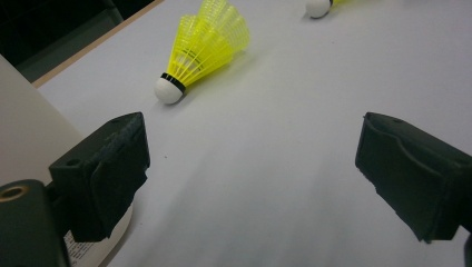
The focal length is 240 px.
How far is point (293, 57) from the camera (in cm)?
24.9
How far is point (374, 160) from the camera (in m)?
0.08
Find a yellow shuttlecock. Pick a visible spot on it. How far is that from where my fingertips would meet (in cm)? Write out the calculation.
Where the fingertips would meet: at (257, 138), depth ≈ 11.2 cm
Yellow shuttlecock: at (212, 36), depth ≈ 23.4 cm
Forward = object depth - fingertip depth = 23.4 - 11.2 = 12.2 cm
Right of the fingertips ≈ -3.3 cm
Down from the fingertips ≈ -9.7 cm
Distance = sqrt(forward^2 + right^2 + down^2) = sqrt(12.2^2 + (-3.3)^2 + (-9.7)^2) = 15.9 cm
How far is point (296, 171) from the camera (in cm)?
16.0
